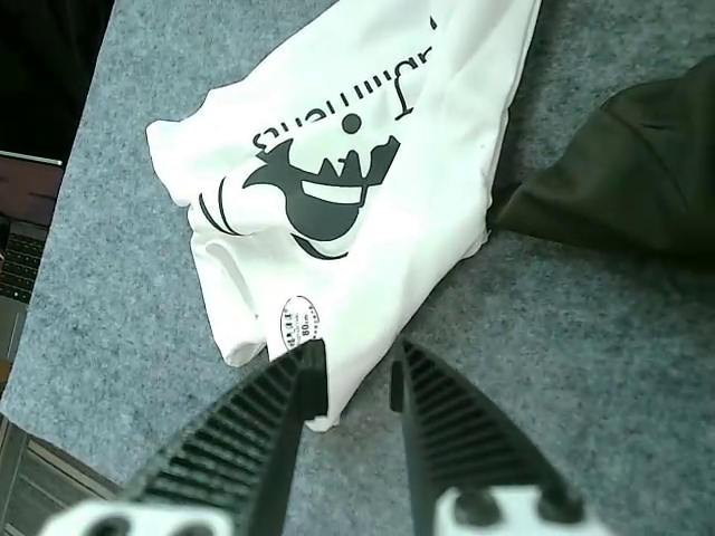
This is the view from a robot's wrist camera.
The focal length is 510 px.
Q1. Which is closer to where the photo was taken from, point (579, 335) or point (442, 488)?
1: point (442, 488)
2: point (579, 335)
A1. 1

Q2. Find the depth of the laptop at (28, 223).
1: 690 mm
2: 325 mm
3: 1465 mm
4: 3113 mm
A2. 1

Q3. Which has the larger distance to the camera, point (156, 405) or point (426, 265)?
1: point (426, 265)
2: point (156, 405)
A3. 2

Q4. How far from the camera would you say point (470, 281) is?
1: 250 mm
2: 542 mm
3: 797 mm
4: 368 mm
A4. 1

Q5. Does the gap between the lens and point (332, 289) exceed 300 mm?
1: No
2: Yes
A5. 1

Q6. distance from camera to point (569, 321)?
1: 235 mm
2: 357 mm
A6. 1

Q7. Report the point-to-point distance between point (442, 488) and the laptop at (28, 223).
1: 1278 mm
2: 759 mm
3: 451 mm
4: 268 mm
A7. 2

